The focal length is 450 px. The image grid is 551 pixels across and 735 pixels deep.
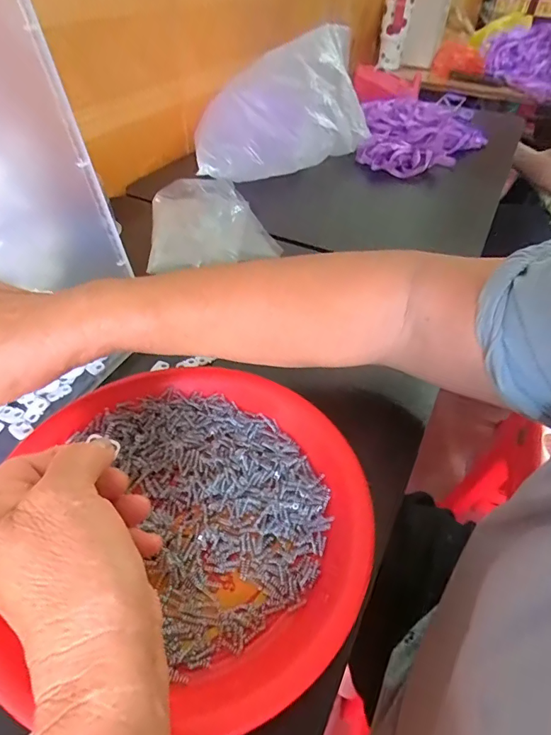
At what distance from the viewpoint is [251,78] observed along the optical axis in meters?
0.632

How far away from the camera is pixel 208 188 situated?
0.624 m

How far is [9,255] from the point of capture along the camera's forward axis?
1.354 ft

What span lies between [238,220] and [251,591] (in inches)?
17.44

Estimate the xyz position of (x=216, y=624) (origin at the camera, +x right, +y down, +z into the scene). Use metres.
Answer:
(-0.032, 0.140, 0.242)

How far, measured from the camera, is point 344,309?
0.945 ft

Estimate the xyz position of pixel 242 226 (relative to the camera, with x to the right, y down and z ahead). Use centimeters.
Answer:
(-4.1, -17.7, 55.8)

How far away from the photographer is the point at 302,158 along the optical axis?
682 millimetres

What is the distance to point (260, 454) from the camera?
0.319 metres

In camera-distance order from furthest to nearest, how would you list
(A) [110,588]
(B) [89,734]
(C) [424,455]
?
(C) [424,455], (A) [110,588], (B) [89,734]

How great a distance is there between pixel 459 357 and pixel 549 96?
4.721ft

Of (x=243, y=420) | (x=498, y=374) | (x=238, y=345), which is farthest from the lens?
(x=243, y=420)

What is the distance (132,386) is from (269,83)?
52.0 centimetres

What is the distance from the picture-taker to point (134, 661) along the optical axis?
0.534ft

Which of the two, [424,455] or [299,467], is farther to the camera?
[424,455]

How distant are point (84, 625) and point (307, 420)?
7.79 inches

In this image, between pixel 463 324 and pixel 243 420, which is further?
pixel 243 420

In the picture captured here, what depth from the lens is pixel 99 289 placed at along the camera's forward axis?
275 mm

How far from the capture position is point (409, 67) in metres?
1.452

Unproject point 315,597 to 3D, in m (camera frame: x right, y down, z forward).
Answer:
(0.023, 0.129, 0.251)

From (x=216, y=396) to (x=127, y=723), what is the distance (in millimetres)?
221

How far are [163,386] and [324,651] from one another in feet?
0.692

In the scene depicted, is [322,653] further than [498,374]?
No
